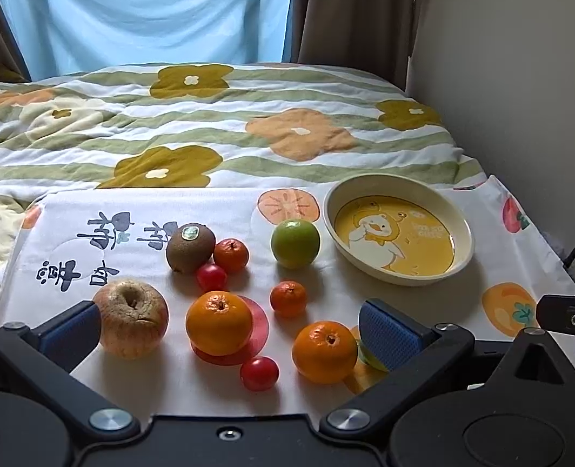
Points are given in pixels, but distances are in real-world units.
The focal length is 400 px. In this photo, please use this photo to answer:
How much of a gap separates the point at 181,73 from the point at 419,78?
951 mm

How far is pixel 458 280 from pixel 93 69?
1.665 m

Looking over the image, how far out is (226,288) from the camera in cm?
42.1

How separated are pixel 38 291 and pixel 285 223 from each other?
11.23 inches

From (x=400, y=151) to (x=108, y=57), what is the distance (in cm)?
127.9

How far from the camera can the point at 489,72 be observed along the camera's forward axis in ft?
3.621

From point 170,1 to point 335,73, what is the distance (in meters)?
0.750

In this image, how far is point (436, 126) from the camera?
1.117 metres

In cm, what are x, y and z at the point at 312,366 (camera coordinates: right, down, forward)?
(2.3, 11.3, 32.9)

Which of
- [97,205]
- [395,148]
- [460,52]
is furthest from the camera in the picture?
[460,52]

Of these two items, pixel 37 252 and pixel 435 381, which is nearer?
pixel 435 381

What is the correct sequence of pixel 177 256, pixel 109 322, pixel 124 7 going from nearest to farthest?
pixel 109 322
pixel 177 256
pixel 124 7

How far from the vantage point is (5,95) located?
41.57 inches

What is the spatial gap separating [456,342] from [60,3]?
182.4cm

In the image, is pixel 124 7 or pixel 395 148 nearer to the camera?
pixel 395 148

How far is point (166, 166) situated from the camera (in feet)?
2.893

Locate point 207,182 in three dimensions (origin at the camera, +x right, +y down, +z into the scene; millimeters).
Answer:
(-168, -107, 835)

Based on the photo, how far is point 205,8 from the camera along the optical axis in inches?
58.17

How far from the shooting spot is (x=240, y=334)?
0.342 meters

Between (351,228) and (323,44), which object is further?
(323,44)

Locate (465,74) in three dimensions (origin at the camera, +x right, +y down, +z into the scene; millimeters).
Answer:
(634, -531, 1223)

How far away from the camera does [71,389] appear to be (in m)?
0.066

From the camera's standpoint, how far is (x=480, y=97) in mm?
1173
